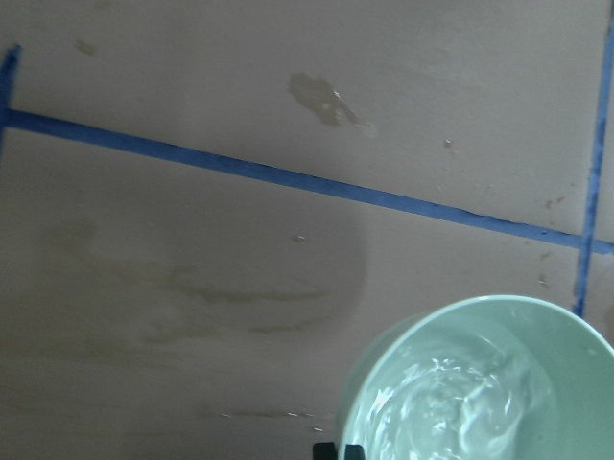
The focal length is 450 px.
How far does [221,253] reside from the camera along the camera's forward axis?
276 mm

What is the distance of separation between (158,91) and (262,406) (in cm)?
20.5

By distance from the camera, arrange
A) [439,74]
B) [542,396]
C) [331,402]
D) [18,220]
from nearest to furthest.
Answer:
[542,396] → [18,220] → [331,402] → [439,74]

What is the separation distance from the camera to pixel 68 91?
0.26 m

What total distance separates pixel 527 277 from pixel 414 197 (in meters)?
0.10

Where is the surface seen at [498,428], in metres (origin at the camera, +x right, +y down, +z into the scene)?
(0.091, 0.094, 0.213)

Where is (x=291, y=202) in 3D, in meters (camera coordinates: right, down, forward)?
(-0.010, -0.019, 0.285)

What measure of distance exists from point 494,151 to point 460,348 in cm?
16.3

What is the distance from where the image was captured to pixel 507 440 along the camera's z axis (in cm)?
21.2

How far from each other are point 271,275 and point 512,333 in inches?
5.55

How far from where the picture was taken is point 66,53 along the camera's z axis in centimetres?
26.1

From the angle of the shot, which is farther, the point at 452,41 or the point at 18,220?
the point at 452,41

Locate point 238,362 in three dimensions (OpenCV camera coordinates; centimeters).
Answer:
(-4.3, 8.1, 27.7)

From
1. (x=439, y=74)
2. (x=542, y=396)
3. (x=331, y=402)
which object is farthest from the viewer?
(x=439, y=74)

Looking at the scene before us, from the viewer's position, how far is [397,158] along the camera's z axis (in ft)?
0.98

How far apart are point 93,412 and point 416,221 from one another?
0.762ft

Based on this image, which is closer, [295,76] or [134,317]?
[134,317]

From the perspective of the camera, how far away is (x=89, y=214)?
262 millimetres

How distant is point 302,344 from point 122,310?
0.11 metres

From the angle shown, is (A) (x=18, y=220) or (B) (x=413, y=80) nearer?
(A) (x=18, y=220)

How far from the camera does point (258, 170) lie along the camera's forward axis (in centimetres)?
28.1

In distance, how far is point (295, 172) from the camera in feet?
0.94

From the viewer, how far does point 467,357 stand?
21.3 cm
